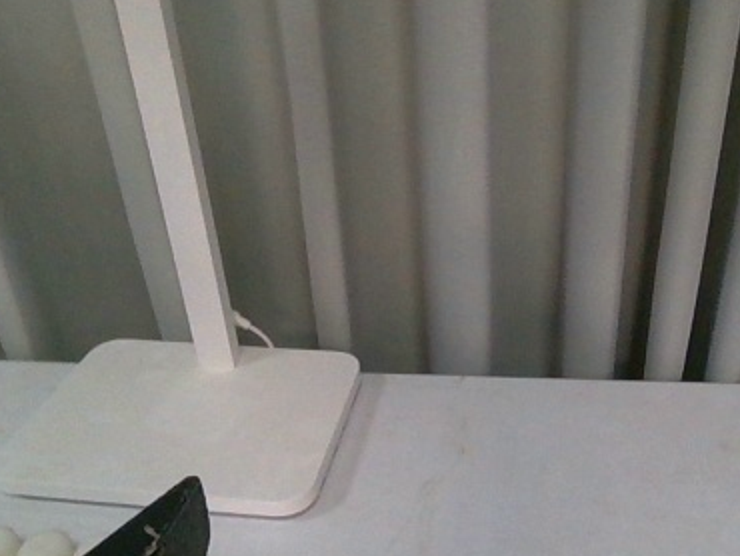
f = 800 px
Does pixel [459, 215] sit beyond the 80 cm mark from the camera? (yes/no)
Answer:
no
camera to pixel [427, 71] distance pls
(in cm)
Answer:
53.7 cm
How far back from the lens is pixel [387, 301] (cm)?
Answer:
64.5 cm
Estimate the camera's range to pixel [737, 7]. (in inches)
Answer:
17.9 in
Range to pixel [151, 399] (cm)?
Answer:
55.9 cm
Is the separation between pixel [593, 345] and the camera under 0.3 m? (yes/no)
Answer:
no
